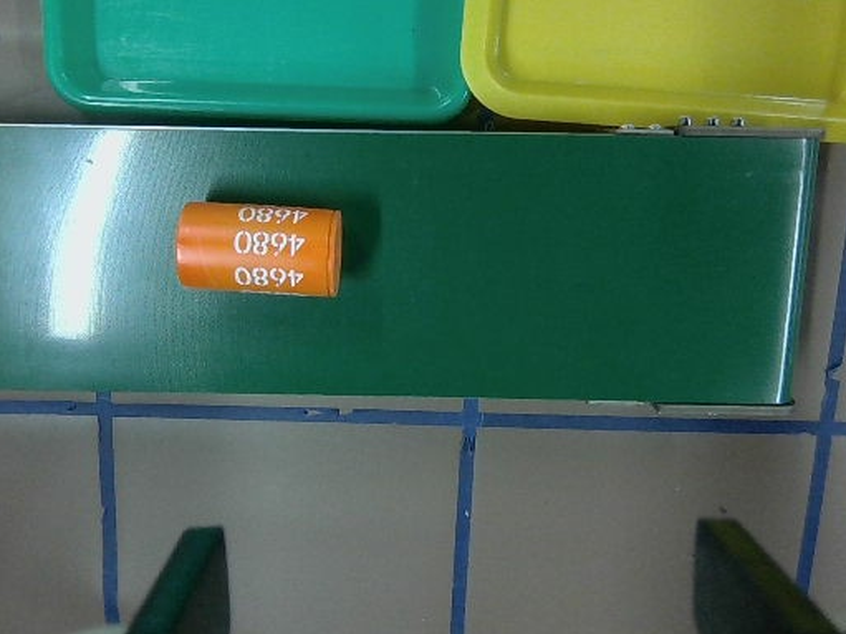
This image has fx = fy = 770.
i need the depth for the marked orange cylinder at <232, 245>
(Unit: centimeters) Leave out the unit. 39.1
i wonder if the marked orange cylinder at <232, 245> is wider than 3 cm Yes
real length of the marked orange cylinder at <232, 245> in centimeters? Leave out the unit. 8.4
